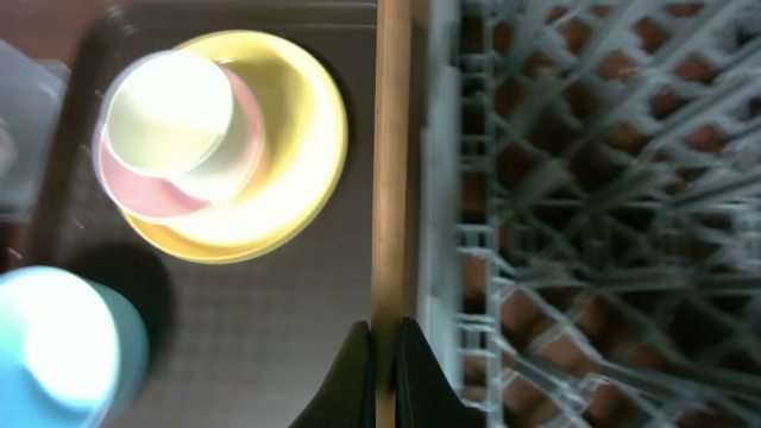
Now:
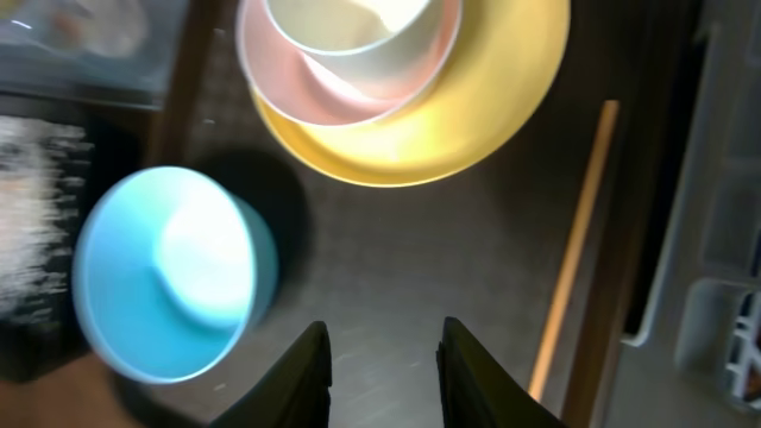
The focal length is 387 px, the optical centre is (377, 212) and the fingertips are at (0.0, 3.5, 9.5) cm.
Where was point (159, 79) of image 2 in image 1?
[27, 192]
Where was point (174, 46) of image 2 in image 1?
[40, 165]
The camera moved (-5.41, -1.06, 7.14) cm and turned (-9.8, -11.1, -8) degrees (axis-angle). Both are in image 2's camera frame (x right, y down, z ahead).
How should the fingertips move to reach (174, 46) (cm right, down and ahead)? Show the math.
Same point in image 1: (40, 165)
Lens distortion: small
Corrected for the turn = (40, 165) rotated by (9.8, 11.1, 8) degrees = (156, 69)
Parallax in y = 69 - 46 = 23 px
Pixels from centre = 69 - 212 = -143 px
Depth = (focal length · move down - pixels from centre · move ahead) / parallax = (387 · (-1.06) - (-143) · 7.14) / 23 = (-410.22 - (-1021.02)) / 23 = 610.8 / 23 = 26.6 cm
Right of the camera ≈ -14.1 cm
Down from the camera ≈ -11.5 cm
Offset = (right, down, depth) - fingertips = (-14.1, -11.5, 26.6) - (0.0, 3.5, 9.5) = (-14.1, -15.0, 17.1) cm
Would the fingertips close on that exact spot? no
